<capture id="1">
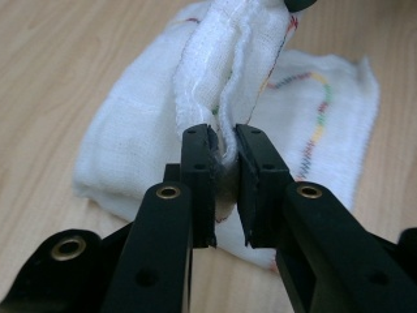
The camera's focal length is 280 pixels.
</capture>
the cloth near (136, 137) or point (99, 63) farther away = point (99, 63)
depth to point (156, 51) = 15 cm
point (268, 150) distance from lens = 9 cm
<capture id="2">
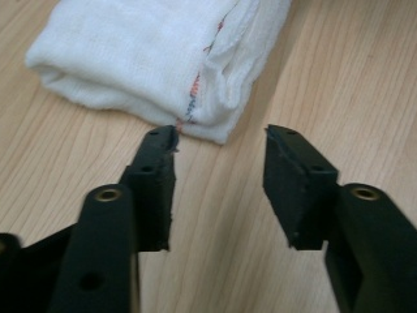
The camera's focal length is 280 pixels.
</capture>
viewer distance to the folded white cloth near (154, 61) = 15 cm
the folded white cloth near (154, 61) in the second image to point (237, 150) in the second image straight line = 7 cm
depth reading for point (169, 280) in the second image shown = 13 cm
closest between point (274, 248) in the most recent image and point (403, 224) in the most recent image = point (403, 224) in the most recent image
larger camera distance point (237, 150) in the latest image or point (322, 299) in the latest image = point (237, 150) in the latest image
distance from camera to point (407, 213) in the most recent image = 13 cm
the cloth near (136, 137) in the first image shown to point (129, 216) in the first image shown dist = 5 cm
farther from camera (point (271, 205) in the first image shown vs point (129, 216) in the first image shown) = point (129, 216) in the first image shown
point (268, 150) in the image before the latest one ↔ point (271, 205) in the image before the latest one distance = 2 cm
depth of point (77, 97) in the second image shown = 17 cm
